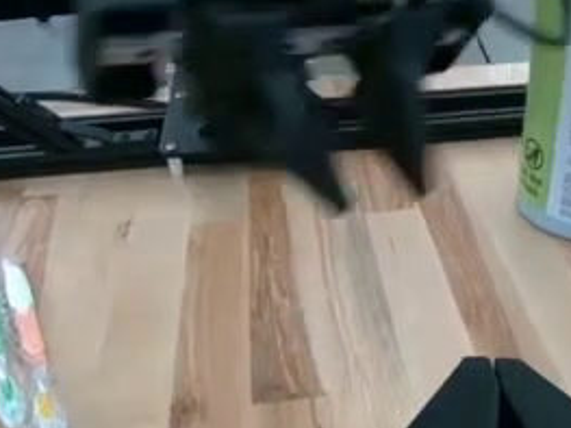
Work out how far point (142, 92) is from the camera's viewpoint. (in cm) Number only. 31.3
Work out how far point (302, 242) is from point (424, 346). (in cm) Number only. 13.8
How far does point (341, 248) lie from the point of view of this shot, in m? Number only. 0.509
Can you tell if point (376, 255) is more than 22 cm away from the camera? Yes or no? yes
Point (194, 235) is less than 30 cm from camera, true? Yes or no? no
